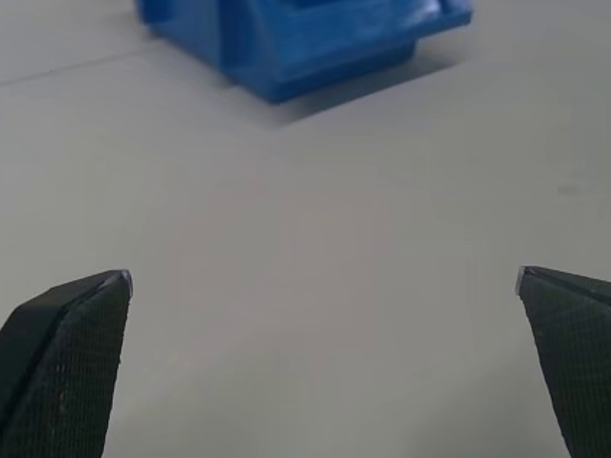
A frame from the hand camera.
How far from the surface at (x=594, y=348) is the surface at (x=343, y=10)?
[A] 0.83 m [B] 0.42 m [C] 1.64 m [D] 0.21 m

D

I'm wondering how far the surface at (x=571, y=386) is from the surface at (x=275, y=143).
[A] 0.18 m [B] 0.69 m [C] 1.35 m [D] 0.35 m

A

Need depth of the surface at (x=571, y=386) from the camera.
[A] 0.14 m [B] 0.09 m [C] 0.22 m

B

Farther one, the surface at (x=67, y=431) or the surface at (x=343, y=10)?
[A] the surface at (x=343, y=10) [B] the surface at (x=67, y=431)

A

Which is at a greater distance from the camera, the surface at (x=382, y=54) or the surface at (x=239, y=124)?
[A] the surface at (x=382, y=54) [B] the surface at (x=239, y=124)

A

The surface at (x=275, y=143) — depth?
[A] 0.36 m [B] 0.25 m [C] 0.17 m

B

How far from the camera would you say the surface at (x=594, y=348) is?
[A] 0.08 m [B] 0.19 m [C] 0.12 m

A

